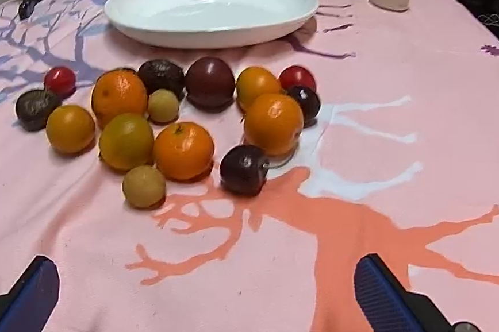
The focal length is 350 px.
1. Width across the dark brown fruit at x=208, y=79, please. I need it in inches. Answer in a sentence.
Edge to edge, the dark brown fruit at x=208, y=79 spans 1.5 inches.
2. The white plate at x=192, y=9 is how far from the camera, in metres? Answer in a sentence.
In this image, the depth of the white plate at x=192, y=9 is roughly 0.437 metres.
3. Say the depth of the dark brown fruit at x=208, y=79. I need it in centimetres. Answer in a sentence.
Looking through the camera, the dark brown fruit at x=208, y=79 is about 26.1 centimetres away.
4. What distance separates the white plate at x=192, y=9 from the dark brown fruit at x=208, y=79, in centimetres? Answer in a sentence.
distance from the white plate at x=192, y=9 to the dark brown fruit at x=208, y=79 is roughly 22.4 centimetres
